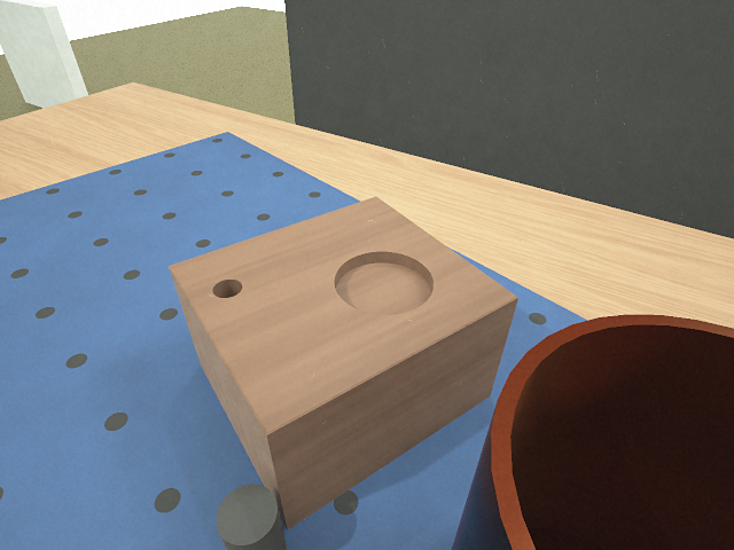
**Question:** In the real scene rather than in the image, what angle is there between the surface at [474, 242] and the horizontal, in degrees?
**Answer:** 0

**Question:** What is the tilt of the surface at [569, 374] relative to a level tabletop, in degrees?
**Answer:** 90

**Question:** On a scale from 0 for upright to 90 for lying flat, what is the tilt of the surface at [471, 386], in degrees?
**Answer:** 0

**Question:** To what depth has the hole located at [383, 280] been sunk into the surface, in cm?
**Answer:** 0.5

